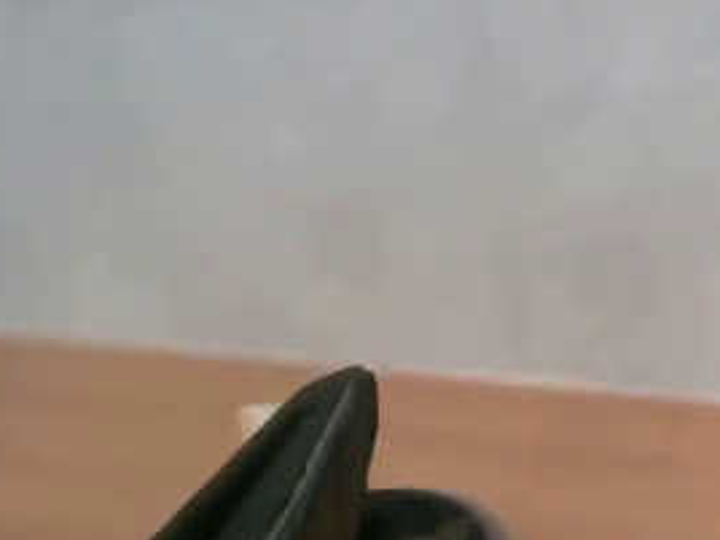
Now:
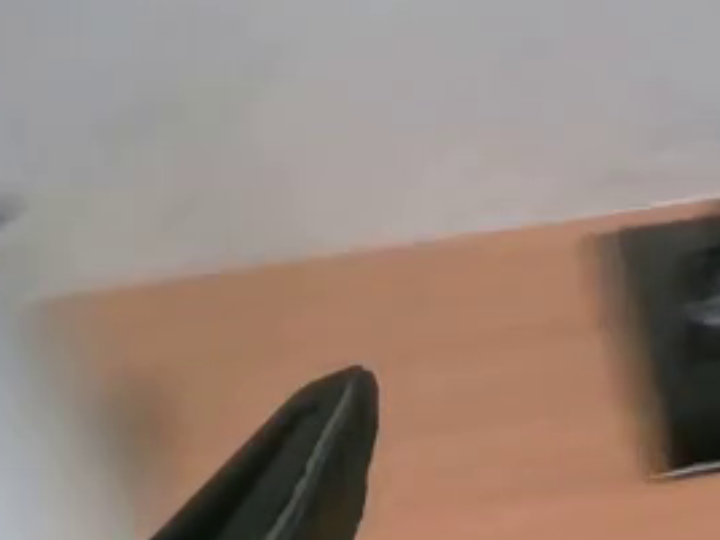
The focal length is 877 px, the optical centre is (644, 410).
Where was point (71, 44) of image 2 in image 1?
[523, 237]
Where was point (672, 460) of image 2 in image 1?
out of view
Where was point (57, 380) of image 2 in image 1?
out of view
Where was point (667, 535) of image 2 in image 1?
out of view
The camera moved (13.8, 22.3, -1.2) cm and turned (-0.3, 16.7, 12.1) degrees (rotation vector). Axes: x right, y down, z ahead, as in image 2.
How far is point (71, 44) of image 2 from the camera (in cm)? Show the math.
Match in image 1: (523, 237)
Lens distortion: too large to triangulate
Depth by eye ≈ 81.9 cm
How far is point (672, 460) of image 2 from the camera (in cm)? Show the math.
Match in image 1: out of view, so can't triangulate
Depth by eye ≈ 52.3 cm
